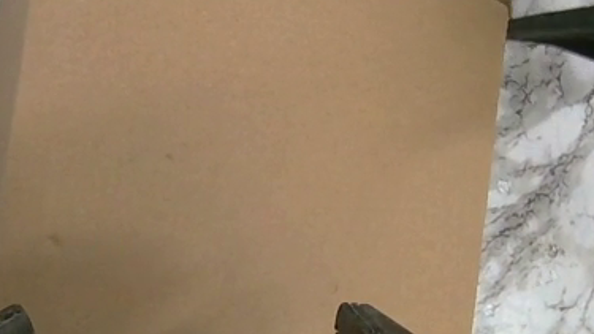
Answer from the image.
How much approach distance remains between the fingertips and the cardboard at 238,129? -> roughly 6.7 cm
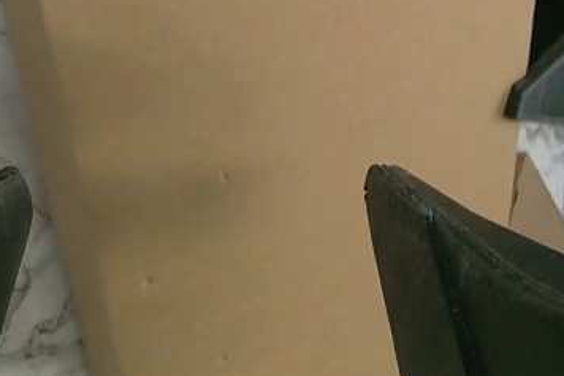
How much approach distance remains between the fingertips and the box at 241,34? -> roughly 4.8 cm
